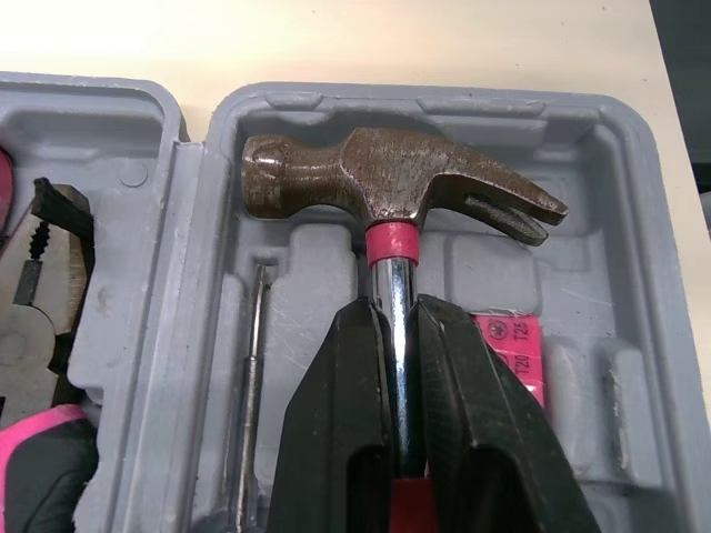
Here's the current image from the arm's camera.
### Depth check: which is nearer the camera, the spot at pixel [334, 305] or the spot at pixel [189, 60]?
the spot at pixel [334, 305]

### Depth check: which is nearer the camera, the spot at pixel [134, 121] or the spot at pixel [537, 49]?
the spot at pixel [134, 121]

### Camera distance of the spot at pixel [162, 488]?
9.1 cm

